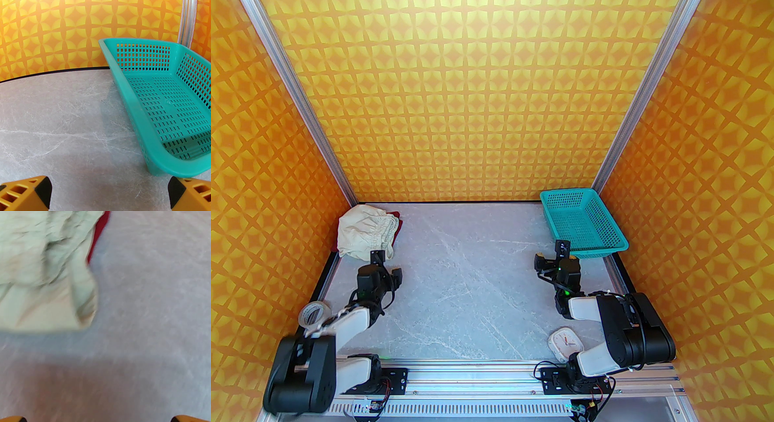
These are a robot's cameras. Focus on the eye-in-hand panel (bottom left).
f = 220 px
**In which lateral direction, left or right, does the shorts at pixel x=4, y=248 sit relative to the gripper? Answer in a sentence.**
In the photo, the shorts at pixel x=4, y=248 is found to the left of the gripper.

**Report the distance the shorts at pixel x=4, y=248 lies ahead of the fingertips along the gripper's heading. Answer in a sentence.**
The remaining forward travel before the fingers are even with the shorts at pixel x=4, y=248 is 119mm.

